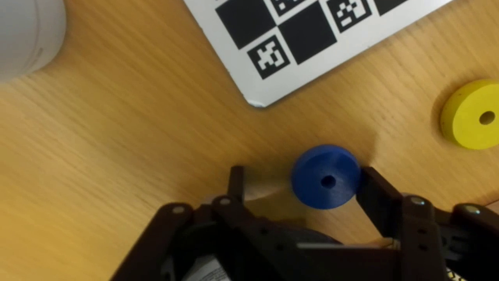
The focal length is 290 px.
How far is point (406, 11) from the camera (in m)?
0.128
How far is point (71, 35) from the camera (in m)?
0.136
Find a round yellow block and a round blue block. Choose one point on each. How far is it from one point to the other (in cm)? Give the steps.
Round yellow block: pixel (473, 117), depth ≈ 14.4 cm
Round blue block: pixel (327, 177), depth ≈ 16.2 cm
Gap in the image plane ≈ 7.6 cm
Depth gap = 16.2 - 14.4 = 1.8 cm
Straight-line distance = sqrt(gap in the image plane^2 + depth gap^2) = sqrt(7.6^2 + 1.8^2) = 7.8 cm
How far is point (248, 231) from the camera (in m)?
0.094
